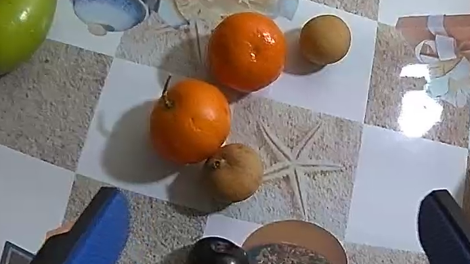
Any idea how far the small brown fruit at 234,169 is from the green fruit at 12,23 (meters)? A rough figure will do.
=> 0.12
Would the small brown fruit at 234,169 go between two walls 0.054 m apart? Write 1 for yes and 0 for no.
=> 1
